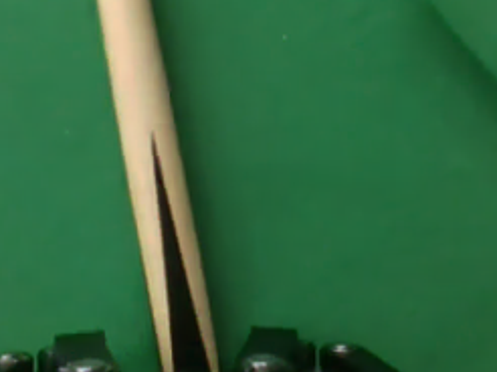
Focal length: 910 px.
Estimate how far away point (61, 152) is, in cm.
27.4
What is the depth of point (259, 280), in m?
0.268
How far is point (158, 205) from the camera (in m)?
0.259
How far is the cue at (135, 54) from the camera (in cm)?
26.2
